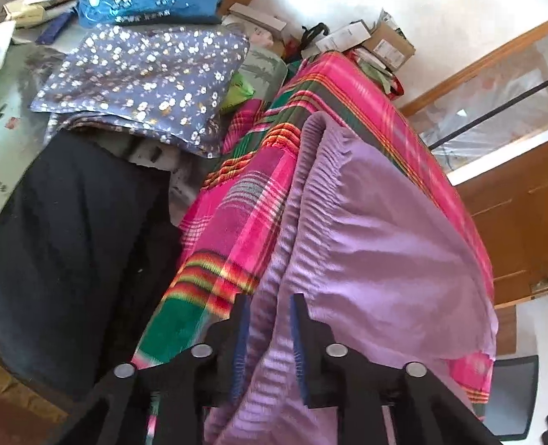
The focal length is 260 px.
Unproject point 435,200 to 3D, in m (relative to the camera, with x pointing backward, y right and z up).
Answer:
(-0.371, 0.270, 0.040)

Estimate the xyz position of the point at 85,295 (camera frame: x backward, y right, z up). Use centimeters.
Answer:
(-16.3, -15.3, -5.7)

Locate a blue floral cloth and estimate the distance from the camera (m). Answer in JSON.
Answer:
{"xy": [147, 76], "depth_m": 0.214}

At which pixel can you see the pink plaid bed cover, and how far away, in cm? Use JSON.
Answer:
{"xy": [240, 214], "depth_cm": 15.6}

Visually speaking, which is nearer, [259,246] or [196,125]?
[259,246]

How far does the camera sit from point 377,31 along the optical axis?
0.790 metres

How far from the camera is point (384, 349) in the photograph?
0.558ft

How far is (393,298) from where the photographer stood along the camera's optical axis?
0.193 m

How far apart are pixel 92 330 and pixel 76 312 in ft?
0.066

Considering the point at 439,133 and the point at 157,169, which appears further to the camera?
the point at 439,133

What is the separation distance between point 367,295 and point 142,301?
0.603 feet

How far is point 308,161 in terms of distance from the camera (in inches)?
7.48

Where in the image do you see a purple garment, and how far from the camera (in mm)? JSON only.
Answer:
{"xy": [378, 248], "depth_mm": 199}

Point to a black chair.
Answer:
(512, 398)

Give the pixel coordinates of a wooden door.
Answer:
[545,206]

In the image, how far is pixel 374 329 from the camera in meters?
0.171

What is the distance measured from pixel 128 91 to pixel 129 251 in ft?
0.495

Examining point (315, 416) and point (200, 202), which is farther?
point (200, 202)

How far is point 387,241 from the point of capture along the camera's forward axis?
0.210m

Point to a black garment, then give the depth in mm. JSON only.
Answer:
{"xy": [64, 239], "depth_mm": 159}

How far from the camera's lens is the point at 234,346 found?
8.0 centimetres

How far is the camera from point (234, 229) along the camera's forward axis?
15.0 cm

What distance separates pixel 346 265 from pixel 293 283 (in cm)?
4.6
